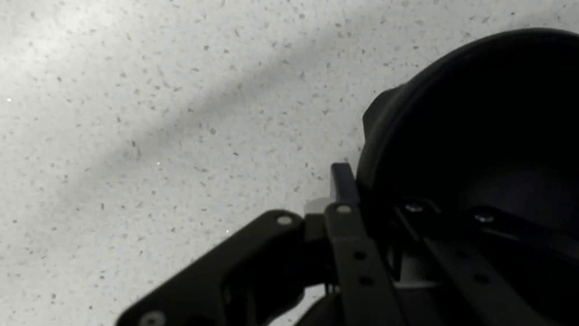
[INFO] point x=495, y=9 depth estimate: 206 mm
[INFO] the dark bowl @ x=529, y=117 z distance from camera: 174 mm
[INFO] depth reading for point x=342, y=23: 205 mm
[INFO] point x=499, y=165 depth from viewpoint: 185 mm
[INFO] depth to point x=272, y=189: 229 mm
